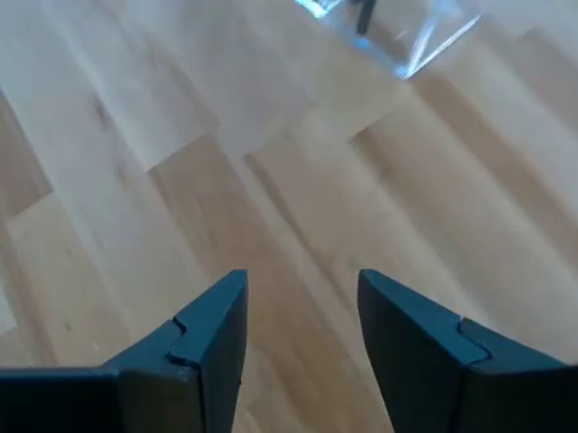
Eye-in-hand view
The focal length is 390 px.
The surface at (65, 59) closer than 0.15 metres to the lens? (Y/N) N
delta depth the surface at (64, 65) vs the surface at (417, 303)? No need to be exact. 0.13 metres farther.
Along the viewing direction, how far away is the surface at (165, 34)? No need to be exact. It's 0.21 metres away.
Please tell me the depth of the surface at (503, 82) as seen from the camera. No need to be exact. Depth: 0.20 metres.
What is the distance between the camera and the surface at (92, 209)? No need to be exact. 0.19 metres from the camera.
Depth of the surface at (101, 162) from the viewer? No need to be exact. It's 0.20 metres away.
